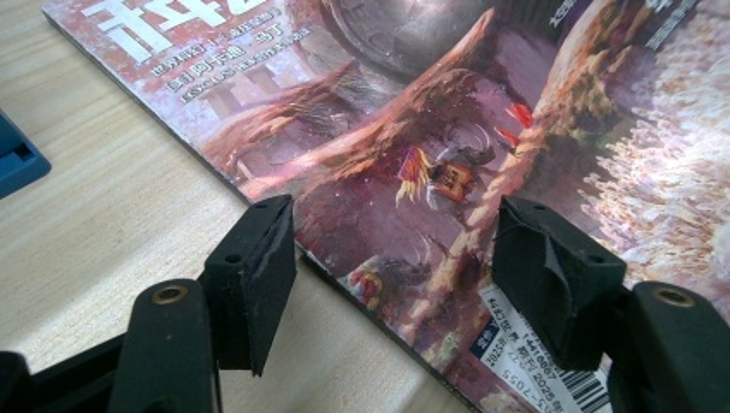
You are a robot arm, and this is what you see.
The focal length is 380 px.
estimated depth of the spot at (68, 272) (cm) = 9.9
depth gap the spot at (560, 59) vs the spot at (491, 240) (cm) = 4.4
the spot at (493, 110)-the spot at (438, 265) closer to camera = spot at (438, 265)
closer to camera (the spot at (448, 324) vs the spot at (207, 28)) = spot at (448, 324)
